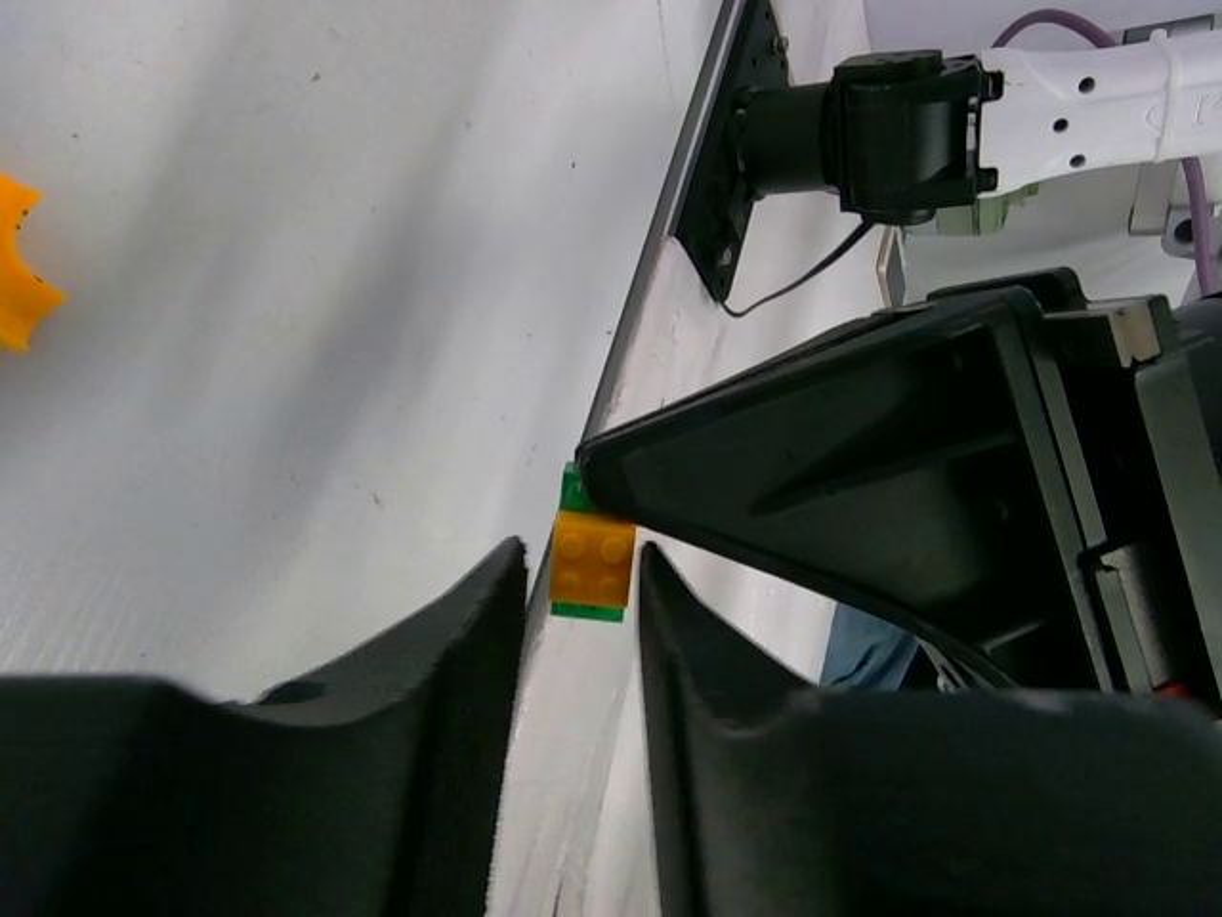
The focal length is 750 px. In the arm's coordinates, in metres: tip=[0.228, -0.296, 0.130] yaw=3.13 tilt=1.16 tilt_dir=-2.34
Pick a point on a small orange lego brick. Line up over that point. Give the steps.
Small orange lego brick: at (592, 545)
Where the gripper would land: (578, 552)
Offset right in the image ≈ -0.001 m
Offset up in the image ≈ 0.002 m
Image right, in the arm's axes = (cos(yaw), sin(yaw)) = (cos(3.13), sin(3.13)) = (-1.000, 0.012)
Image up, in the arm's axes = (-sin(yaw), cos(yaw)) = (-0.012, -1.000)
Move = offset right · image right + offset up · image up = -0.001 · (-1.000, 0.012) + 0.002 · (-0.012, -1.000) = (0.001, -0.002) m
Goal = tip + move = (0.228, -0.296) + (0.001, -0.002) = (0.229, -0.298) m
Distance to move = √(0.001² + (-0.002)²) = 0.002 m
Lined up to begin with (within 0.02 m)? 0.002 < 0.02, so yes
